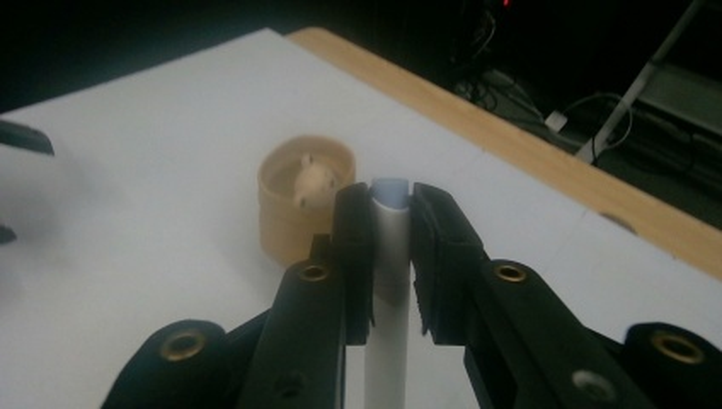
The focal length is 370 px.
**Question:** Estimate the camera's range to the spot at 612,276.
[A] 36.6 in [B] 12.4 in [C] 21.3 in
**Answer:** B

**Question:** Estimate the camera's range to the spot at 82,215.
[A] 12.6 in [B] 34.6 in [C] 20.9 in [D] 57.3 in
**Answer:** A

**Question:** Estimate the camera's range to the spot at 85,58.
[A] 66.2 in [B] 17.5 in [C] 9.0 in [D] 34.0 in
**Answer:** D

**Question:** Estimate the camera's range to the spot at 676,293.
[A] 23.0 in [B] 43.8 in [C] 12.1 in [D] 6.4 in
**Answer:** C

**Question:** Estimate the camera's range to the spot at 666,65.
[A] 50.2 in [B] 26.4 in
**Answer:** A

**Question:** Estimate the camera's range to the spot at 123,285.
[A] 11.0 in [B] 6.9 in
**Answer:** A

